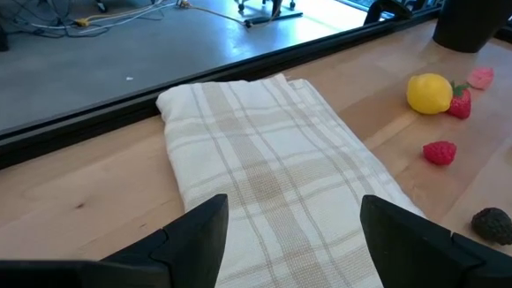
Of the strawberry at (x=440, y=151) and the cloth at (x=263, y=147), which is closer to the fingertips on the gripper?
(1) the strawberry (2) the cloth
2
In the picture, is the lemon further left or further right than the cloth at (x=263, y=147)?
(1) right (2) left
1
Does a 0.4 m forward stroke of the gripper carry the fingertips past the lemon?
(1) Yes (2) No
1
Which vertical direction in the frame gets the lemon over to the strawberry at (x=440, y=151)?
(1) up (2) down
2
